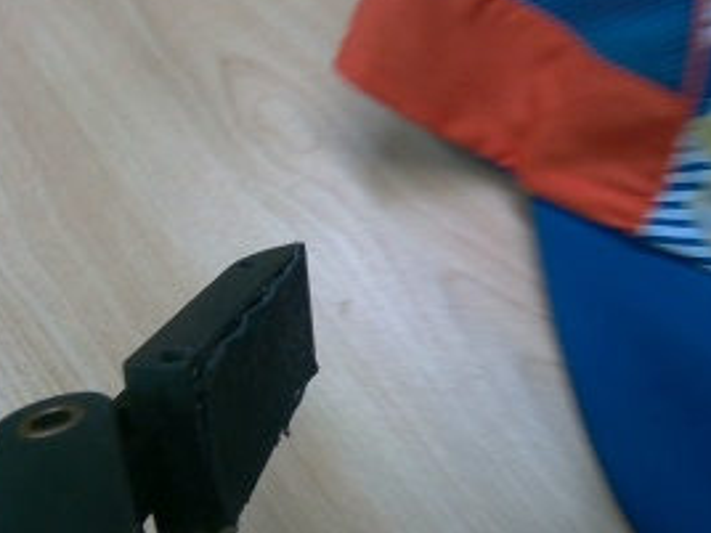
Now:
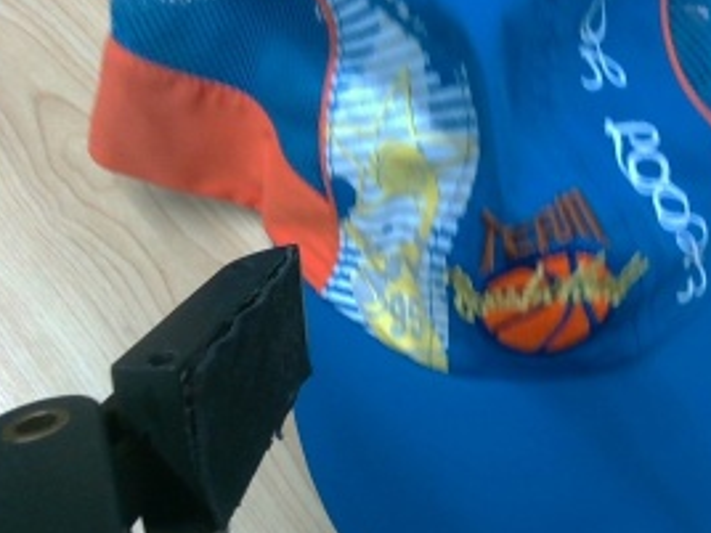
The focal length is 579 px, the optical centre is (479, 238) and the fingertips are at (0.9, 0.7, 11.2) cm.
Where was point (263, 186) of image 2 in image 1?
[533, 122]
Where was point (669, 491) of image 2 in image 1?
out of view
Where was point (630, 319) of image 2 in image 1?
out of view
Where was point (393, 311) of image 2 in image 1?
out of view
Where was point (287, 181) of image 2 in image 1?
[594, 94]
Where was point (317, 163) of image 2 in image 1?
[679, 36]
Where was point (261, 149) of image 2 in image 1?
[535, 78]
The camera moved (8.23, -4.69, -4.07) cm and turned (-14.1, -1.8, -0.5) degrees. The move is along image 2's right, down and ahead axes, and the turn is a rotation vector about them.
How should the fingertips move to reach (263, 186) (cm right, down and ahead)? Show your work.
Same point in image 1: (533, 122)
Lens distortion: small
Corrected for the turn = (533, 122) rotated by (14.1, 1.8, 0.5) degrees = (559, -37)
Parallax in x = 559 - 263 = 296 px
Pixels from centre = 559 - 479 = 80 px
Depth = (focal length × move right - pixels from centre × move ahead) / parallax = (579 × 8.23 - 80 × (-4.07)) / 296 = (4765.17 - (-325.6)) / 296 = 5090.77 / 296 = 17.2 cm
Right of the camera = (x - centre x) × depth / focal length = (263 - 479) × 17.2 / 579 = -6.4 cm
Down from the camera = (y - centre y) × depth / focal length = (186 - 238) × 17.2 / 579 = -1.5 cm
From the fingertips = (right, down, depth) - fingertips = (-6.4, -1.5, 17.2) - (0.9, 0.7, 11.2) = (-7.3, -2.2, 6.0) cm
Would closing now pinch that exact spot? no
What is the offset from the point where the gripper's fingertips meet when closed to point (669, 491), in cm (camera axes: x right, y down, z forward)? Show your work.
Same point in image 1: out of view, so can't triangulate
Estimated depth ≈ 16.3 cm
Right of the camera = (x - centre x) × depth / focal length = (669 - 479) × 16.3 / 579 = 5.3 cm
Down from the camera = (y - centre y) × depth / focal length = (491 - 238) × 16.3 / 579 = 7.1 cm
From the fingertips = (right, down, depth) - fingertips = (5.3, 7.1, 16.3) - (0.9, 0.7, 11.2) = (4.4, 6.4, 5.1) cm
Would closing now pinch that exact spot? no
